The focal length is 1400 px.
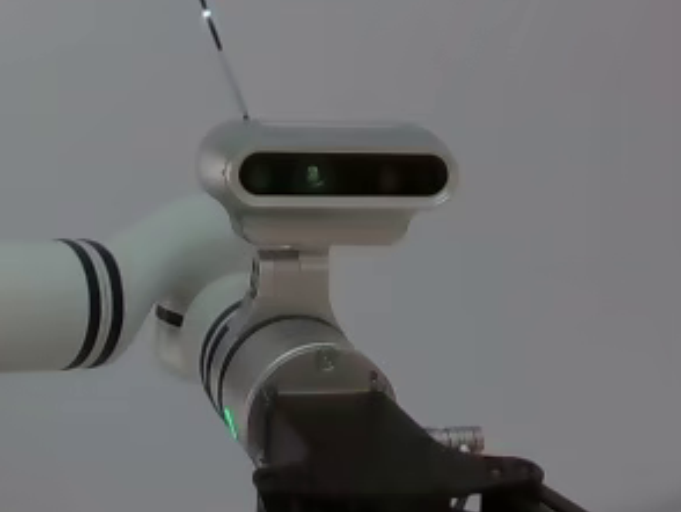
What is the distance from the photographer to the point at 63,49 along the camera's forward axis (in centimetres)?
87.4

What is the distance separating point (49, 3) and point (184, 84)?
0.325 ft

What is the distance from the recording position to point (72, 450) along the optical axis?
0.897 metres

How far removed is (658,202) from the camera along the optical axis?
0.929 meters

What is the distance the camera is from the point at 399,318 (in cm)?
92.1

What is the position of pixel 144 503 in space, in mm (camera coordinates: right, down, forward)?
(-126, 160, 906)

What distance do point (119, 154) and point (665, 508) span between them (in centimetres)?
42.5

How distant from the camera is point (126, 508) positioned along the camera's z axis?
90.4cm

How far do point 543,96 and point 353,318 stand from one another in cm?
18.8

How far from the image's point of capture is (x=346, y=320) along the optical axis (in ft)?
3.011

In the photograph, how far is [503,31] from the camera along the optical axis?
90.8 cm

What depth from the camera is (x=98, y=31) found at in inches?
34.50

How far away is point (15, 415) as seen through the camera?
891mm

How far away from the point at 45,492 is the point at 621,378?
1.250ft

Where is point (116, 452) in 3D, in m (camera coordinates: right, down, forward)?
(-0.144, 0.127, 0.901)

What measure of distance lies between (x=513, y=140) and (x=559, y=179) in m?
0.040

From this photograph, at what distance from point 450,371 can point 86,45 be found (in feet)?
1.038

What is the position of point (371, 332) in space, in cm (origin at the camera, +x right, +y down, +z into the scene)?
(2.0, 5.0, 92.0)
